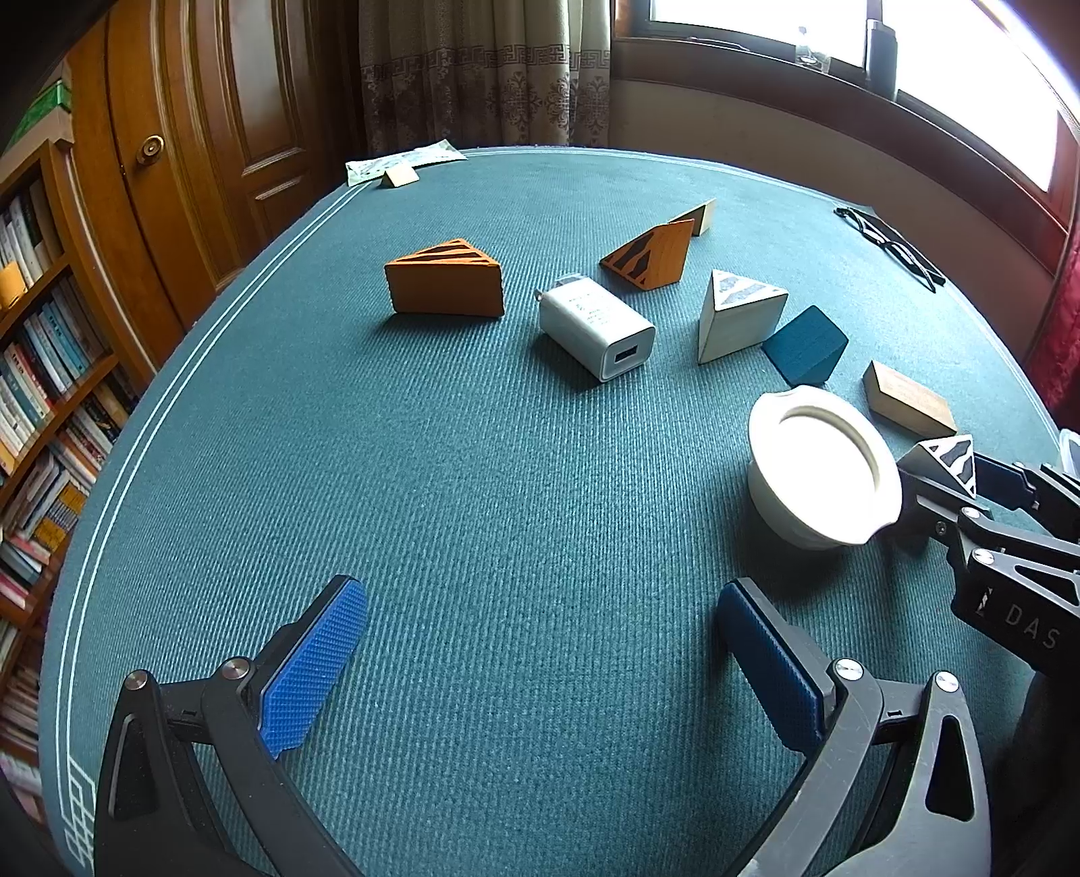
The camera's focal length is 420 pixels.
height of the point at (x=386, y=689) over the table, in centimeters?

0.0 centimetres

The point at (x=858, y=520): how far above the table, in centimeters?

2.1 centimetres

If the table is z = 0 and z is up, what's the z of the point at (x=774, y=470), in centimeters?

2.1 centimetres

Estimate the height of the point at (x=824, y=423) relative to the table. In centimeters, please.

1.8 centimetres

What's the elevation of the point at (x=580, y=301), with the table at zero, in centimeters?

2.1 centimetres

